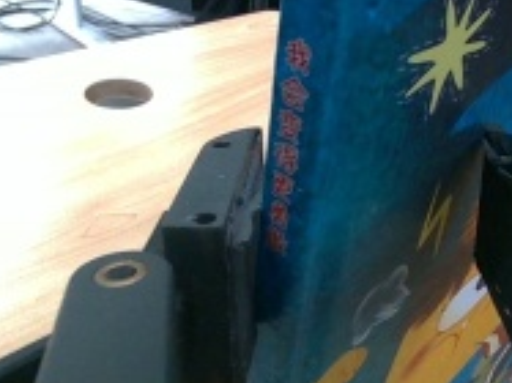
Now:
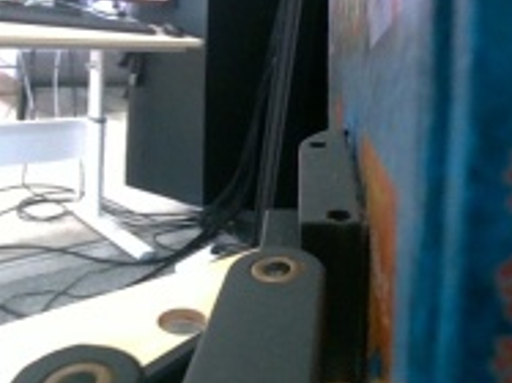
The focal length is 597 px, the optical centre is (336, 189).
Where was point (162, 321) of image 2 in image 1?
[92, 95]
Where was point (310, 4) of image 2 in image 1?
out of view
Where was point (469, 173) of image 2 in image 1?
moved
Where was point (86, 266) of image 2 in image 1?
hidden
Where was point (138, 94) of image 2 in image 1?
out of view
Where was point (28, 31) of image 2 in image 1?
out of view
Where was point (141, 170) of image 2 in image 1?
out of view
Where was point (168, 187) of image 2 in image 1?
out of view
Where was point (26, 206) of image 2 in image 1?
out of view
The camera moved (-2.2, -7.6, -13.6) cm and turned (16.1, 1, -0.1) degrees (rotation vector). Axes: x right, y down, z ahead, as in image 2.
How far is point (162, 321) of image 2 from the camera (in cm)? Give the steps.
In image 1: (92, 95)
Lens distortion: small
Without the rotation = (92, 95) rotated by (-16.1, -1, 0.1) degrees = (81, 263)
Disparity in x = 81 − 162 = -81 px
Pixels from centre = 81 − 336 = -255 px
Depth = (focal length × move right − pixels from centre × move ahead) / disparity = (597 × (-2.2) − (-255) × (-13.6)) / (-81) = (-1313.4 − 3468) / (-81) = -4781.4 / (-81) = 59.0 cm
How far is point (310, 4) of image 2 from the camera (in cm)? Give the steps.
In image 1: out of view, so can't triangulate
Estimated depth ≈ 162.2 cm
